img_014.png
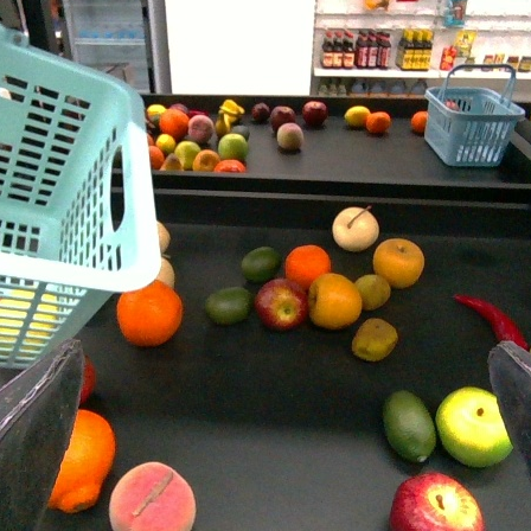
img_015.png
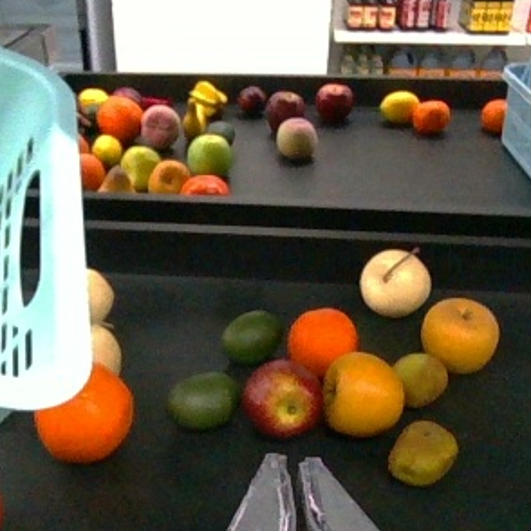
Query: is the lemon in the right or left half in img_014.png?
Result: right
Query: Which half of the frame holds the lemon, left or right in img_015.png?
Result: right
